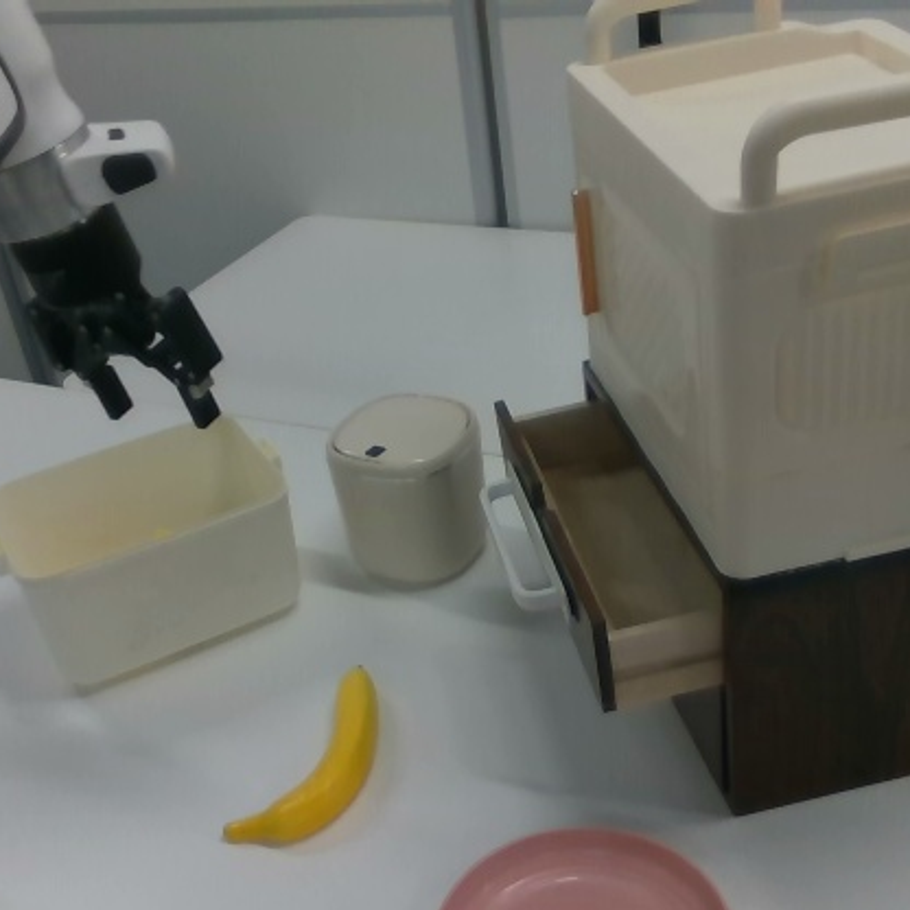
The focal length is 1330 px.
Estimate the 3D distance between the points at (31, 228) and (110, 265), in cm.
5.7
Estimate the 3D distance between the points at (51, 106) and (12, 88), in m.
0.05
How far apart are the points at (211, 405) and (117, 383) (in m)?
0.10
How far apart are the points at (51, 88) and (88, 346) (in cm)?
18.5
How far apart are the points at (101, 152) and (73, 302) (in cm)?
10.3
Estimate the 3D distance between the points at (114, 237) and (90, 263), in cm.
2.6
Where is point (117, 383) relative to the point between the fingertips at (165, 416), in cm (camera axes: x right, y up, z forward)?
-4.0, 2.6, 1.6
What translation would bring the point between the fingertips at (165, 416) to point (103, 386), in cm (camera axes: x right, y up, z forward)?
-4.7, 2.3, 0.6
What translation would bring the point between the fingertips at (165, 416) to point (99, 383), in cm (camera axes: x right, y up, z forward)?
-4.9, 2.4, 0.2
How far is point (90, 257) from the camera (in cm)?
86.9
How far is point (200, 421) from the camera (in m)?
0.94
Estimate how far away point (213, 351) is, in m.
0.91
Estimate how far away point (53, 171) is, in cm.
83.0
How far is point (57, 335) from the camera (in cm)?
96.7
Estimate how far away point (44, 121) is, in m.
0.82
